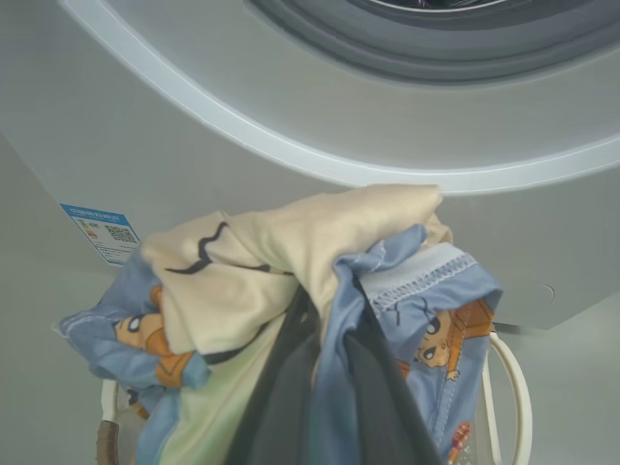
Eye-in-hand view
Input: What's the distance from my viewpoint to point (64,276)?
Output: 40.7 cm
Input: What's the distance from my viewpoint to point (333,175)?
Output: 23.2 cm
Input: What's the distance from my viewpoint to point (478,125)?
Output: 20.3 cm
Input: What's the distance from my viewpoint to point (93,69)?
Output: 18.4 cm
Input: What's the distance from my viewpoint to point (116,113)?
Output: 20.9 cm
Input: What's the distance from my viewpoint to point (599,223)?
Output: 23.7 cm
